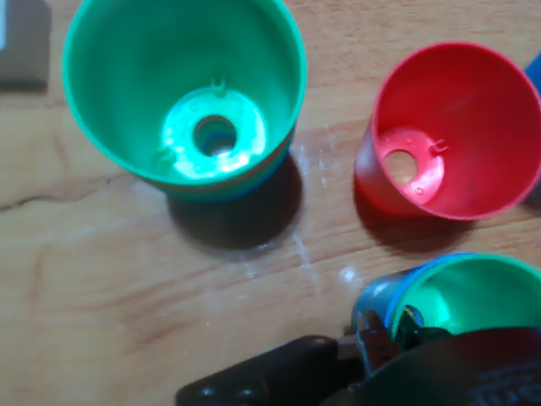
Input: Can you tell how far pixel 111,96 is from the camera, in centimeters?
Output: 19.6 centimeters
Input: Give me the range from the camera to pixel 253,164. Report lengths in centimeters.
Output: 16.3 centimeters
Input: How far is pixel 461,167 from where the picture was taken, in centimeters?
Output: 28.4 centimeters
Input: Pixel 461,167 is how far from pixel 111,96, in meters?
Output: 0.190 meters
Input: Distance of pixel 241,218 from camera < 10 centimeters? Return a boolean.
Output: false
